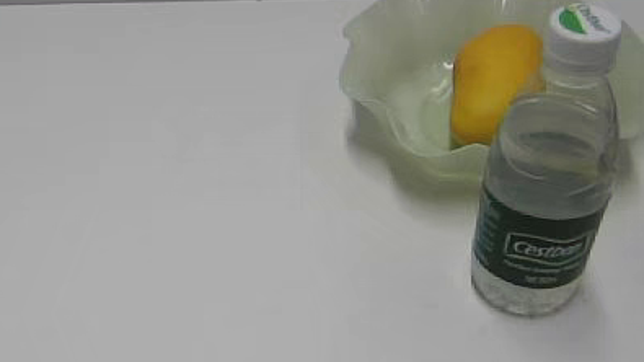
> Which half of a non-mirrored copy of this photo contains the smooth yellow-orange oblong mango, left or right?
Right
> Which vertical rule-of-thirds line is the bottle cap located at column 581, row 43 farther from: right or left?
Left
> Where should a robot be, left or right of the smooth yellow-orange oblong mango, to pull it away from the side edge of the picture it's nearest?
Left
